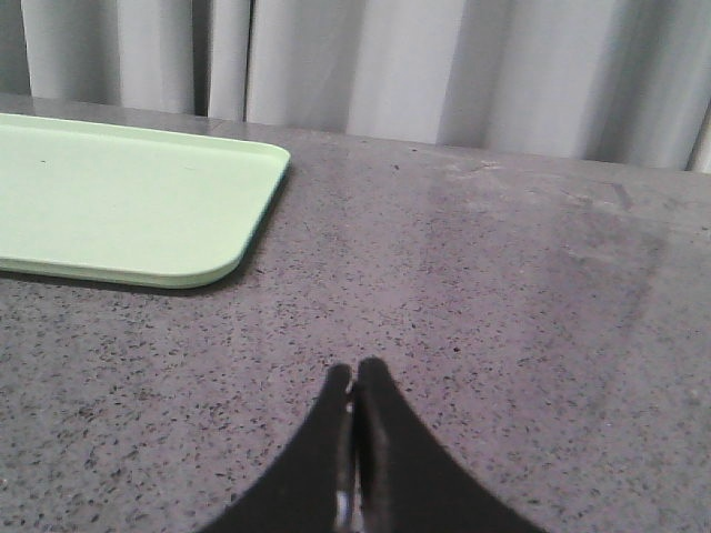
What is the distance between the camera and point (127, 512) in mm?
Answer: ~176 mm
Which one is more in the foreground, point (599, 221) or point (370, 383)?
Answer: Point (370, 383)
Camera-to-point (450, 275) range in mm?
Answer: ~346 mm
